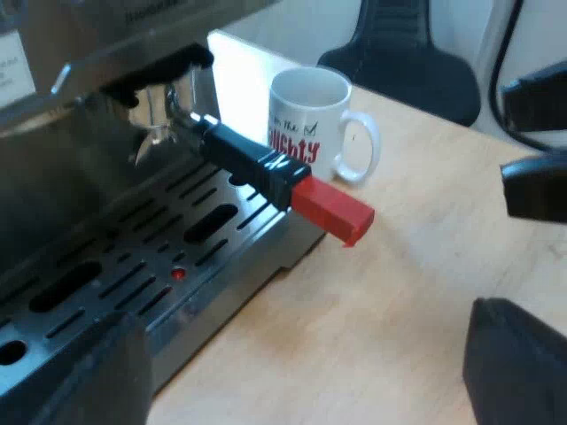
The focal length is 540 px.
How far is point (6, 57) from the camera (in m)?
0.195
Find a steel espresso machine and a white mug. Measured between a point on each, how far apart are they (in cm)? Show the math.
Steel espresso machine: pixel (136, 245), depth: about 40.5 cm
White mug: pixel (310, 96), depth: about 56.2 cm
Difference in the image plane: about 20.3 cm
Depth difference = 56.2 - 40.5 = 15.7 cm
Total distance = sqrt(difference in the image plane^2 + depth difference^2) = sqrt(20.3^2 + 15.7^2) = 25.7 cm
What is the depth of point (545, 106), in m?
0.236
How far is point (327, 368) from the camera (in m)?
0.402
